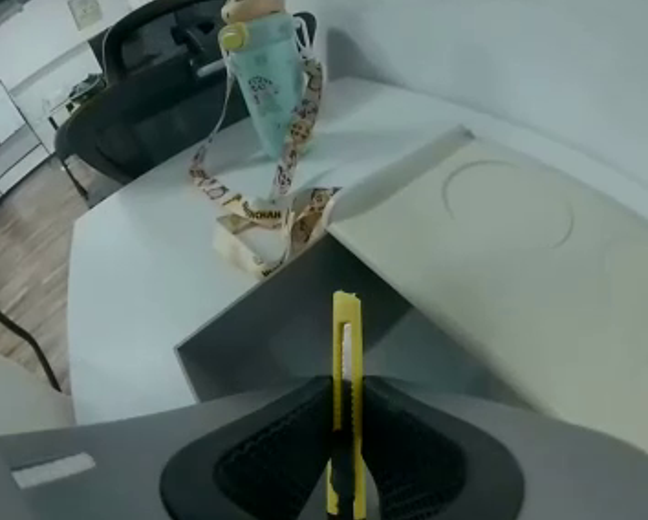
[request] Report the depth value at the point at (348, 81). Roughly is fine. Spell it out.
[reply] Twenty inches
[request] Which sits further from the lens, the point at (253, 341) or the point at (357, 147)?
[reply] The point at (357, 147)
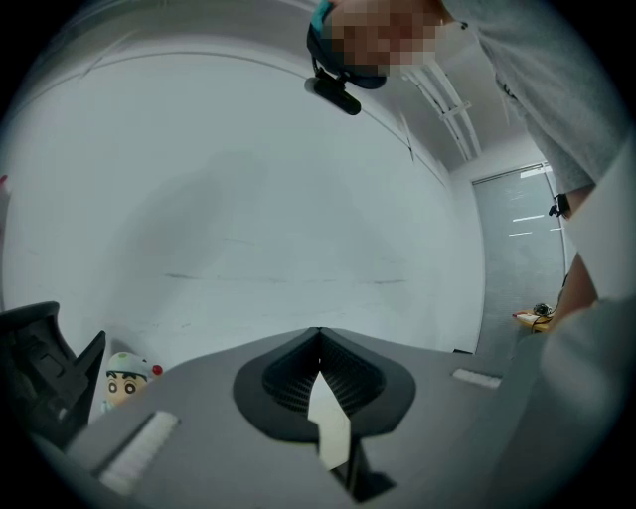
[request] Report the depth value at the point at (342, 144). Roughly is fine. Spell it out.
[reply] Twenty-four inches
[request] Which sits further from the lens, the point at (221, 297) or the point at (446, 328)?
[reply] The point at (446, 328)
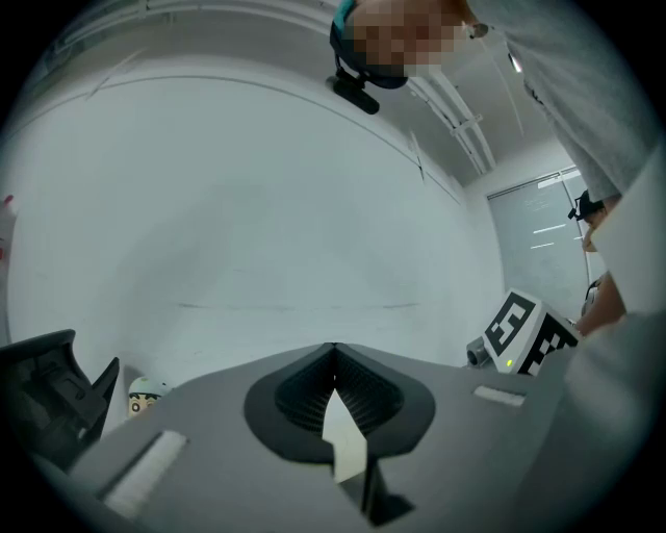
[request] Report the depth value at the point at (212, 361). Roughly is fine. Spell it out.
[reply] Thirteen inches
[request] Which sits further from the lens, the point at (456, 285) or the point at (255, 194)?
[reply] The point at (456, 285)
